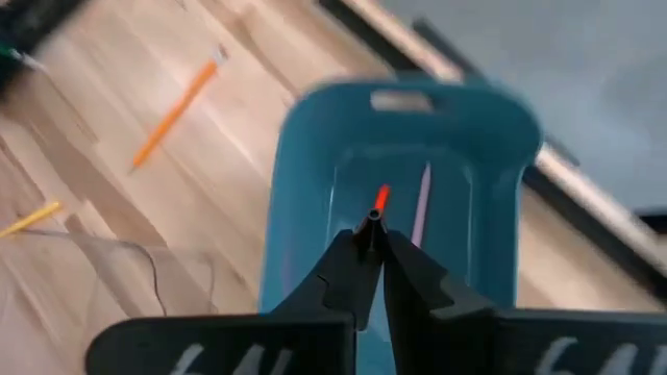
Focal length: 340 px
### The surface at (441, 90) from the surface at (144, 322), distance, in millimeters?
254 mm

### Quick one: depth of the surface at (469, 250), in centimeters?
33.7 cm

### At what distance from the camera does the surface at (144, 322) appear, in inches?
1.4 in

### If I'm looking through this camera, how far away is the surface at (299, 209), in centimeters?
29.3 cm

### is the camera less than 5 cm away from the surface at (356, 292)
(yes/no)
no

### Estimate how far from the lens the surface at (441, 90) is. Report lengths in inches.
10.0 in

